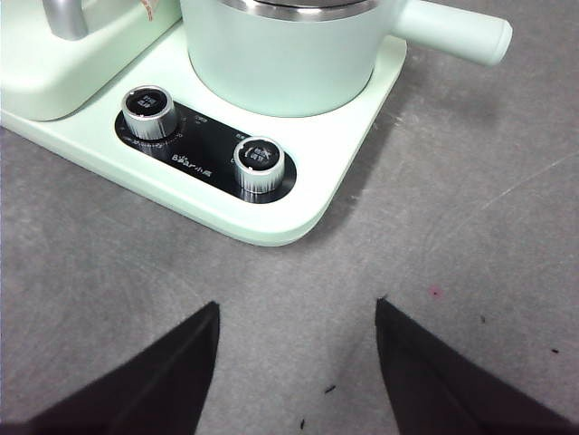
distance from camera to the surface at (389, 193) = 35.0 centimeters
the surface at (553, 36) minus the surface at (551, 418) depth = 42.4 centimeters
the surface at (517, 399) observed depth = 7.3 centimeters
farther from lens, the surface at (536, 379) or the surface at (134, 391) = the surface at (536, 379)
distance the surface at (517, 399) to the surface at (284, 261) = 24.0 centimeters
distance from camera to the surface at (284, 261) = 30.8 centimeters
